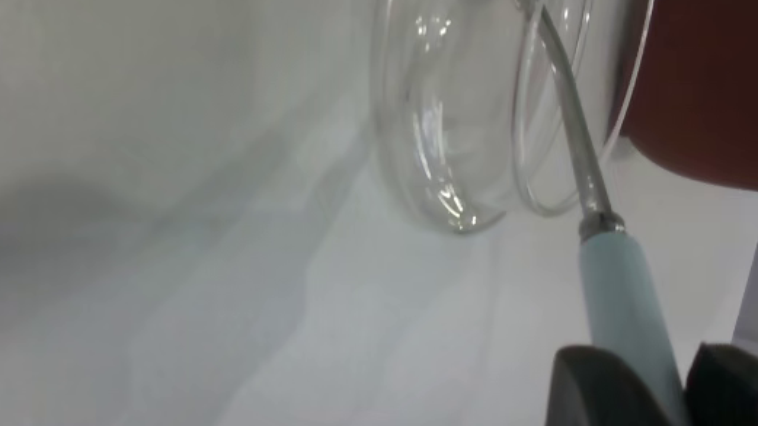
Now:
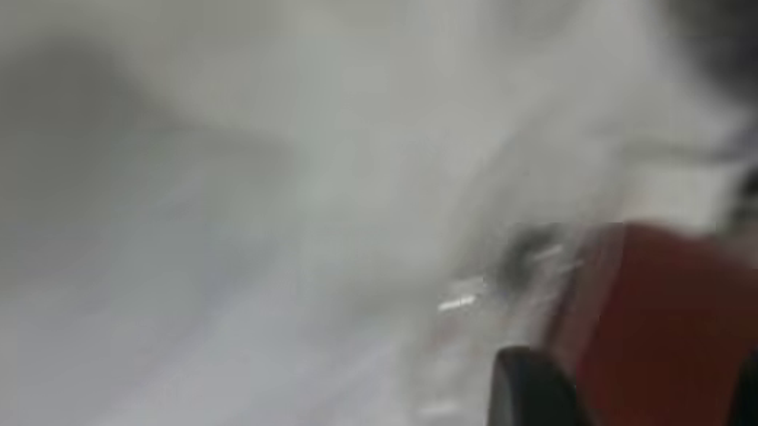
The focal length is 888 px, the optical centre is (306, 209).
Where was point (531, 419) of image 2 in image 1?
on the gripper
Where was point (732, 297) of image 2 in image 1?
out of view
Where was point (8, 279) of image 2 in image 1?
out of view
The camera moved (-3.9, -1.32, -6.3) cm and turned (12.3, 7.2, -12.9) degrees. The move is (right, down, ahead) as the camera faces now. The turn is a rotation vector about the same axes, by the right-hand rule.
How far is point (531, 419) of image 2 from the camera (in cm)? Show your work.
Match in image 1: it moves with the camera, so can't triangulate
Depth ≈ 10.3 cm
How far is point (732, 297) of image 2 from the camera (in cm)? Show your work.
Match in image 1: out of view, so can't triangulate
Depth ≈ 32.5 cm
